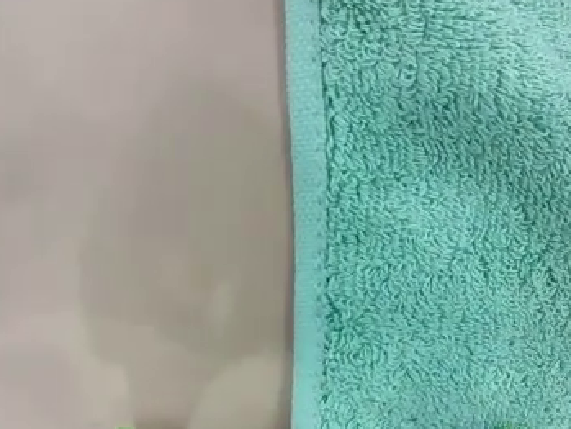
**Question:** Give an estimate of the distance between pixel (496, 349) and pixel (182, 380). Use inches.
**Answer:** 3.0

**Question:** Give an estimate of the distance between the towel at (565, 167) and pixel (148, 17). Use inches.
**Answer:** 3.7

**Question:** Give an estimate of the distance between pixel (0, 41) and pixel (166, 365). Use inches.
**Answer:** 3.3

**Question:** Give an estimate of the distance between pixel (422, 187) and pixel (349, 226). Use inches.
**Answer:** 0.7

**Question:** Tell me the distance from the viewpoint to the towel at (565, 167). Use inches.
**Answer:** 4.7

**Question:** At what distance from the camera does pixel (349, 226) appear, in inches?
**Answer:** 4.9

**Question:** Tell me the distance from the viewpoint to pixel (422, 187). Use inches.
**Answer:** 4.8

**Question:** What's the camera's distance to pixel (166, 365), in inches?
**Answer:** 5.4

